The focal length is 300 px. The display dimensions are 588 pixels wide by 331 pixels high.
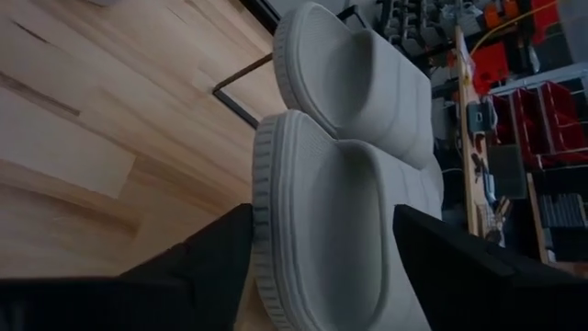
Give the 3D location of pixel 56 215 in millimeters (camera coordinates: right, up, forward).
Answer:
(-177, -35, 217)

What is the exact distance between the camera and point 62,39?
236mm

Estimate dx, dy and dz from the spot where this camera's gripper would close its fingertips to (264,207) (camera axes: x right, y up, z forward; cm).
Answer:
(-2.2, 0.5, -0.3)

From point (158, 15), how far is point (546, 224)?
479.0 cm

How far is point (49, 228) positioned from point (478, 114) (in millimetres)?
2404

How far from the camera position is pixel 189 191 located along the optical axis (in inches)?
12.02

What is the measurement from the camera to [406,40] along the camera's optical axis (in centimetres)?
293.4

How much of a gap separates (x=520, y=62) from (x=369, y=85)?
3097mm

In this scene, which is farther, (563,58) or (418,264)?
(563,58)

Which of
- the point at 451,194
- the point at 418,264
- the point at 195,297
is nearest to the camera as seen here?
the point at 195,297

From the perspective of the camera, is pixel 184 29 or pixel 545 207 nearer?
pixel 184 29

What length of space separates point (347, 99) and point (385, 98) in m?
0.024

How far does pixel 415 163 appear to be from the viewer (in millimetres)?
208

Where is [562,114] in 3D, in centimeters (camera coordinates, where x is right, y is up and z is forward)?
(340.0, 68.0, 375.2)

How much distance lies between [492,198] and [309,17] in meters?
2.600

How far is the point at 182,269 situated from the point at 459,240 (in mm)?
66

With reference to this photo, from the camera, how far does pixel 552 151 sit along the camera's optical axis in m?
3.728

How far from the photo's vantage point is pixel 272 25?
436mm

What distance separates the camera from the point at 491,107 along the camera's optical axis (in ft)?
6.701

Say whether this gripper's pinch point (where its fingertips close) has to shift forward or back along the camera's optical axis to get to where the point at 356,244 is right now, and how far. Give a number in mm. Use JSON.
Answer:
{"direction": "forward", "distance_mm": 26}

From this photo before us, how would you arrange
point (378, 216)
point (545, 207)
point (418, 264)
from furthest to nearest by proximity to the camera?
point (545, 207)
point (378, 216)
point (418, 264)

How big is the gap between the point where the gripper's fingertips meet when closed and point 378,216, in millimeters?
45

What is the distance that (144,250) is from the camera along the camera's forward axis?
263 millimetres

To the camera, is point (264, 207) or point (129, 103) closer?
point (264, 207)

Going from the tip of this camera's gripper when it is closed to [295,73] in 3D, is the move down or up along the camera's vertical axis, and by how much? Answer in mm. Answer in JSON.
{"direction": "up", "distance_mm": 73}

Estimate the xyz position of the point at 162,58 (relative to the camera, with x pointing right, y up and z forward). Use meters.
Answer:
(-0.136, 0.111, 0.301)

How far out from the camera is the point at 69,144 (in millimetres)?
230
